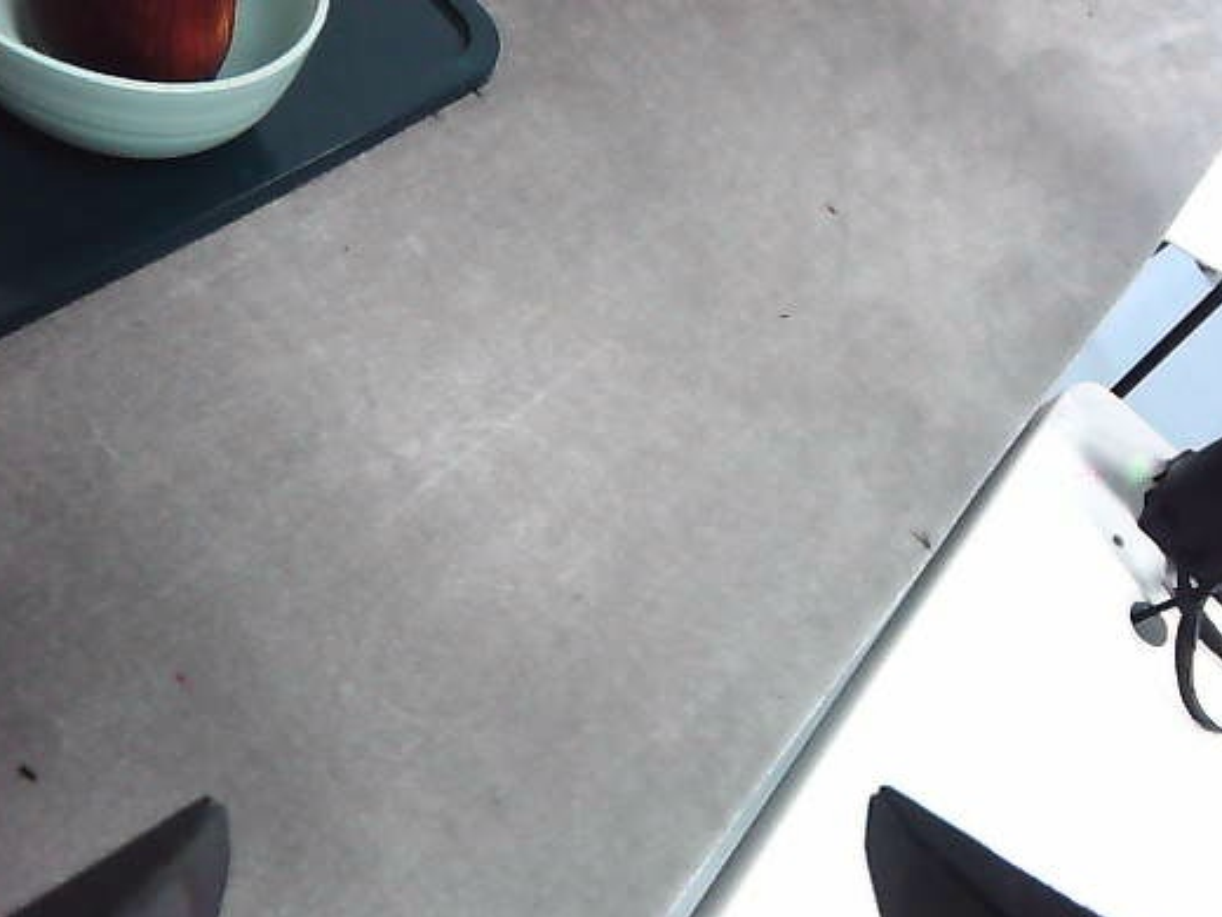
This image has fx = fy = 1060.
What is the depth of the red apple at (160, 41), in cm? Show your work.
Real span ≈ 6.1 cm
Opposite edges: (36, 41), (229, 41)
Span in the image = 229 − 36 = 193 px
Distance = focal length × real span / span in the image = 1060 × 6.1 / 193 = 33.5 cm
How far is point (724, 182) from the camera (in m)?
0.455
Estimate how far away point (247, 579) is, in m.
0.308
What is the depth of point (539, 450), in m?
0.365
